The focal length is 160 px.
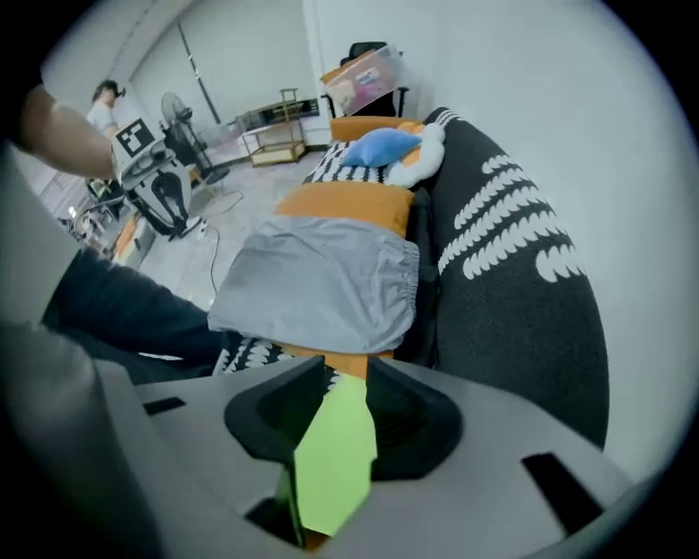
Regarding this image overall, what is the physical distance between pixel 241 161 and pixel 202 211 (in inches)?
48.92

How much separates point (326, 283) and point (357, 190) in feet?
1.004

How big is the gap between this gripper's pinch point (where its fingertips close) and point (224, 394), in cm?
7.3

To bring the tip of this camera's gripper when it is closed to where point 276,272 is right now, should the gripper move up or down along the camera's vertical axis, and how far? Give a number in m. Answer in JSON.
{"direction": "up", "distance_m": 0.061}

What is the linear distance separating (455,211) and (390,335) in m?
0.363

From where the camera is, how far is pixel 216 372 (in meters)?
0.295

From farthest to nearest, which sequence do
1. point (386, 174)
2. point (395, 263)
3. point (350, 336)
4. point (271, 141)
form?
1. point (271, 141)
2. point (386, 174)
3. point (395, 263)
4. point (350, 336)

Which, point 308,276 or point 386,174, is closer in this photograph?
point 308,276

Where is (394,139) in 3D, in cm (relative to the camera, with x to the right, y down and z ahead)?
(18.0, -54.4, 52.2)

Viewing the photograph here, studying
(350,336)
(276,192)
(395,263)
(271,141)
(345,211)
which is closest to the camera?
(350,336)

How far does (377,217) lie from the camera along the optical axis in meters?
0.353

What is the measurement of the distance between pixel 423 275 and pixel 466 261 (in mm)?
114

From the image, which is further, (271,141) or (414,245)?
(271,141)

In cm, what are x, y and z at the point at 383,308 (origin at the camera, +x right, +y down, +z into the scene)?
(5.1, 4.6, 23.4)

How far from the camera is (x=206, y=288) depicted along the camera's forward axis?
35.39 inches

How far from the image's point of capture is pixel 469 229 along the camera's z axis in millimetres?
304

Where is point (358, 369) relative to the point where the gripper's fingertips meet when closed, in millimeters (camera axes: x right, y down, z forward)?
(21, 84, 116)

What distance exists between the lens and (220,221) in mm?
1247

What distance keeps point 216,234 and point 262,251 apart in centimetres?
131.9

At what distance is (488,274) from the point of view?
0.232m

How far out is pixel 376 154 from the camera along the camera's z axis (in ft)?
1.809

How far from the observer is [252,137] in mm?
1599

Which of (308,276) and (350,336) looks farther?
(308,276)

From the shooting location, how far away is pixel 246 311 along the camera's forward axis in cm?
26.5

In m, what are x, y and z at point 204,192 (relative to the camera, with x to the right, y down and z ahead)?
(-1.747, -1.020, 1.467)

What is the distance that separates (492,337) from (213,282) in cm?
134.4

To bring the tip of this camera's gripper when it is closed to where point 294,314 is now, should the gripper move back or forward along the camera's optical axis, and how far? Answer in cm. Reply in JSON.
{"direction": "forward", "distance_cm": 13.6}
